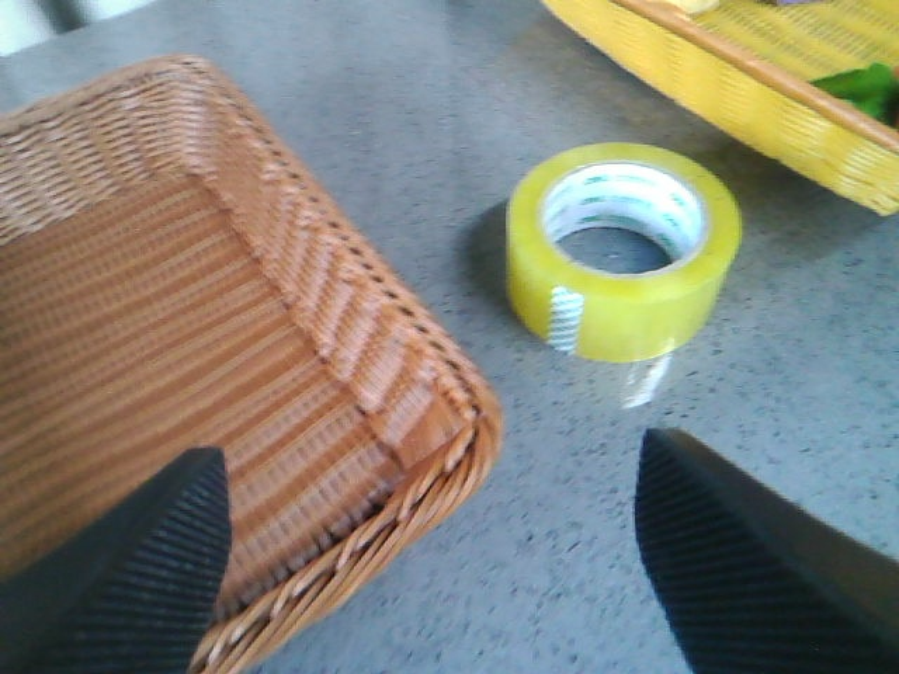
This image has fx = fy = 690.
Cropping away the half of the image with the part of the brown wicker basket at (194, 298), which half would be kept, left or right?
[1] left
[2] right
[2]

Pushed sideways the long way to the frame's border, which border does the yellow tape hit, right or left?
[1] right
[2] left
[2]

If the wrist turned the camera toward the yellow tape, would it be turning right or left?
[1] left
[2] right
[2]

